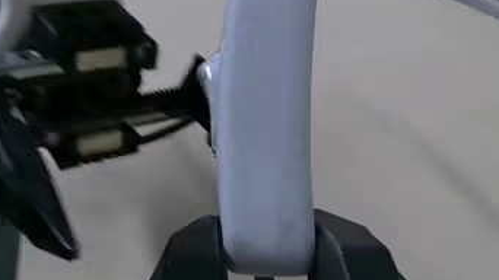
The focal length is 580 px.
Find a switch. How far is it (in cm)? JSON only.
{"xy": [266, 91], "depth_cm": 9.0}
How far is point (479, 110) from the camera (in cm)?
29.4
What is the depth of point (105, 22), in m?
0.217
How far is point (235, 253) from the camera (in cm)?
8.5
